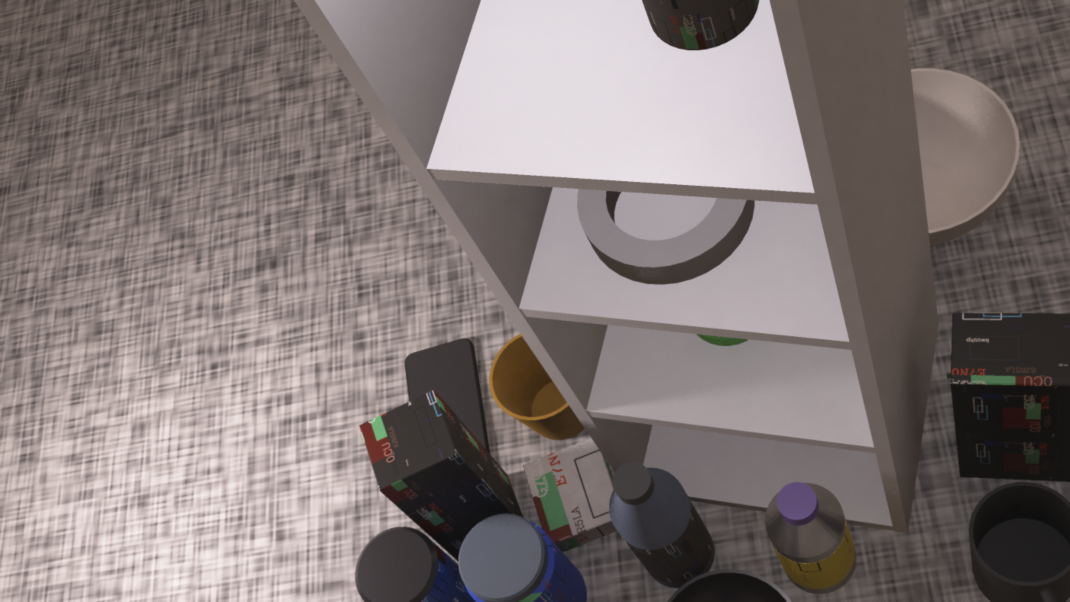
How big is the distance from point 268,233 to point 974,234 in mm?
725

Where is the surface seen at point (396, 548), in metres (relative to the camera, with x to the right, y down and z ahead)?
(-0.116, 0.206, 1.179)

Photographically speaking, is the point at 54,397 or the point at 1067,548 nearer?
the point at 1067,548

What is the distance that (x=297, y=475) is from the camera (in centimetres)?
136.9

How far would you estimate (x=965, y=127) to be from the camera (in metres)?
1.300

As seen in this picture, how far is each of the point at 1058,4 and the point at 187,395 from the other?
94.7cm

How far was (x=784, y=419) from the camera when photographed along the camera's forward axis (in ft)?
3.439

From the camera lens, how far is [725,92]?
2.517ft

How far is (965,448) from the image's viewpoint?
1.123 meters

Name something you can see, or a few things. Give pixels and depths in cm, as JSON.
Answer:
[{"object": "bottle", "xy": [811, 537], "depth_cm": 107.6}, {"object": "jar", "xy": [517, 564], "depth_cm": 112.2}]

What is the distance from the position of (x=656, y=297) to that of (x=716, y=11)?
23.0 centimetres

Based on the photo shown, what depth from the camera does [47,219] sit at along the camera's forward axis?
1625 mm

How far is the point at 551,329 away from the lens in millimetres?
1012

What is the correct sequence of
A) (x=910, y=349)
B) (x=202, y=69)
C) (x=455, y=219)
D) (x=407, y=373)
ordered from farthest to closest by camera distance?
(x=202, y=69)
(x=407, y=373)
(x=910, y=349)
(x=455, y=219)

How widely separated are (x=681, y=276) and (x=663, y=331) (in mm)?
197

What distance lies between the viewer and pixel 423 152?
79.7cm

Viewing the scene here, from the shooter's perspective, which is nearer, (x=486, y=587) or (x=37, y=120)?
(x=486, y=587)

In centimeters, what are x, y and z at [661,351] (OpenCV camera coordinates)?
(9.9, 4.0, 110.4)
